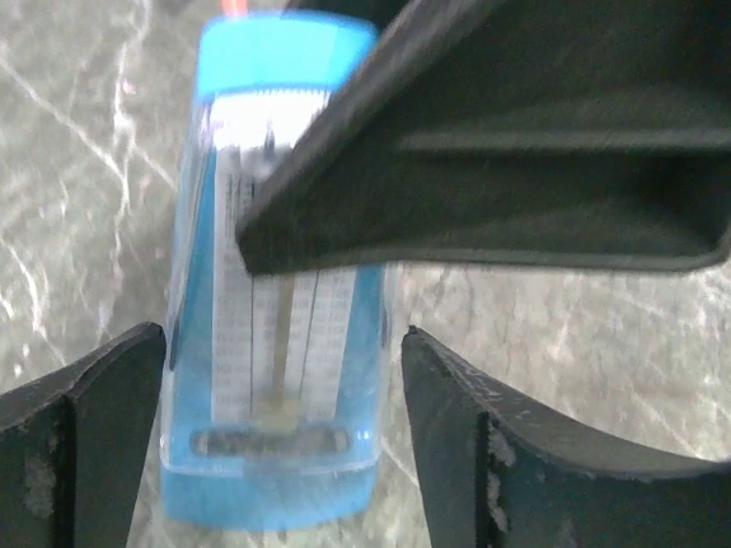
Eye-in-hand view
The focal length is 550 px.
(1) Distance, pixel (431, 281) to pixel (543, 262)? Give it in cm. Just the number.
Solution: 22.7
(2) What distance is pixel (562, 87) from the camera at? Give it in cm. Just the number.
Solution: 8.5
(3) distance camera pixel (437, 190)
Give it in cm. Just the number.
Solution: 9.3
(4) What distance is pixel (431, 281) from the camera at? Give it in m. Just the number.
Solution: 0.324
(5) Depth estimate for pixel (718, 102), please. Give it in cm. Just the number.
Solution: 8.4
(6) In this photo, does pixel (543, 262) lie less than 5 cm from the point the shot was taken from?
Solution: no
